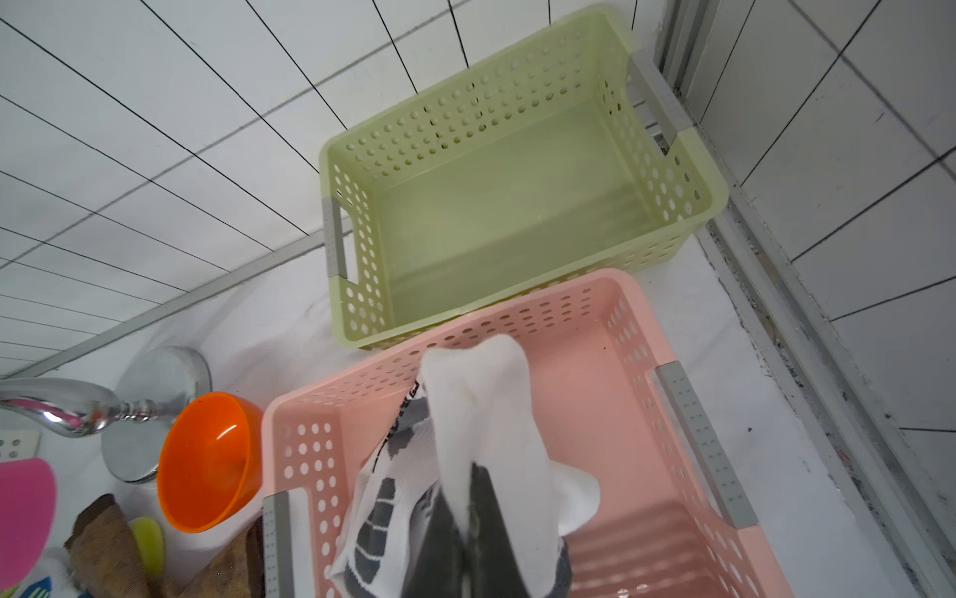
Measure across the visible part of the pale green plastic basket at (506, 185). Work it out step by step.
True size ≈ 29.8 cm
Opposite edges: (329, 284), (679, 106)
Size in pixels = sqrt((679 - 329)^2 + (284 - 106)^2) = 393 px
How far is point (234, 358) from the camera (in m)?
0.41
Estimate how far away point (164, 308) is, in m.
0.50
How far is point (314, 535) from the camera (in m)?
0.26
